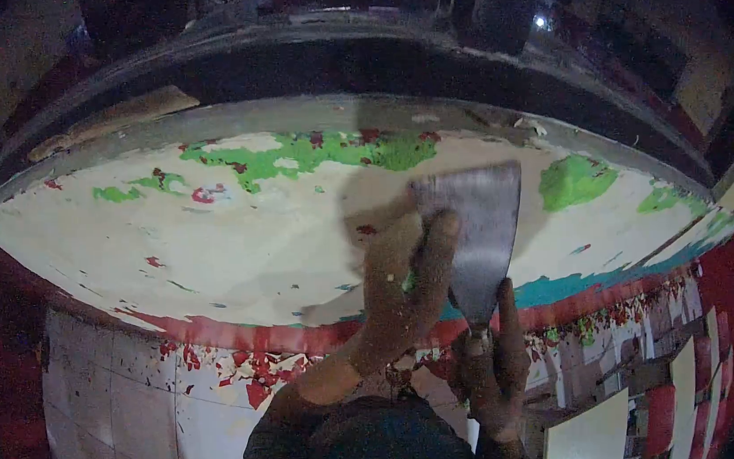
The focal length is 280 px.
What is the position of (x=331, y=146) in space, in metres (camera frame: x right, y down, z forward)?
(-0.018, -0.043, 0.138)

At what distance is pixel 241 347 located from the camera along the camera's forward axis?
1195mm

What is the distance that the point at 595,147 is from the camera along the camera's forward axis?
0.508 feet

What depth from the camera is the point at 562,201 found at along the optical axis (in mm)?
197

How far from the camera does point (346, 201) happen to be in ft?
0.59

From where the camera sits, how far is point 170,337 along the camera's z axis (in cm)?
116.3

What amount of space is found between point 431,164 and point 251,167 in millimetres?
105

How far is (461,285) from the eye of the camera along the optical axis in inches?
7.27

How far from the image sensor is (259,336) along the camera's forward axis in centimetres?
123.9

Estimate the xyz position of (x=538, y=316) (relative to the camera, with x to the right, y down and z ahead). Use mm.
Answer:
(1035, 516, 1354)

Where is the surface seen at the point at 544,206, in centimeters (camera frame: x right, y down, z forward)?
(15.3, -2.0, 20.0)

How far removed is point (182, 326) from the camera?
1.18m

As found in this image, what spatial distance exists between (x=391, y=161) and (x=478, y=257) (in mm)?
89

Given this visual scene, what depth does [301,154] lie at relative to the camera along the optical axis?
0.467 ft
